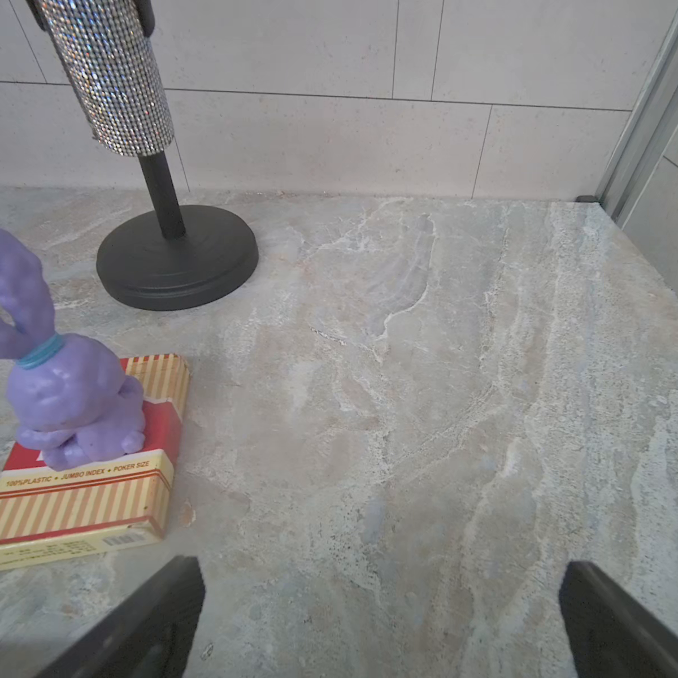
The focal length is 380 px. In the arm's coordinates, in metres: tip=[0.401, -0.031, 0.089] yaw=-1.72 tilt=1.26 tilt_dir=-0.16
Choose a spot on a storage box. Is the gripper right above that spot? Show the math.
Storage box: at (88, 509)
Where the gripper would land: (379, 639)
Error right in the image ≈ -0.124 m
Error up in the image ≈ 0.037 m
Image right, in the arm's axes = (cos(yaw), sin(yaw)) = (cos(-1.72), sin(-1.72)) = (-0.149, -0.989)
Image up, in the arm's axes = (-sin(yaw), cos(yaw)) = (0.989, -0.149)
Move = error right × image right + error up × image up = -0.124 × (-0.149, -0.989) + 0.037 × (0.989, -0.149) = (0.055, 0.117) m
Target = tip + move = (0.401, -0.031) + (0.055, 0.117) = (0.456, 0.086) m
Distance to move = √(0.055² + 0.117²) = 0.129 m
Lined up (within 0.02 m)? 0.129 ≥ 0.02, so no
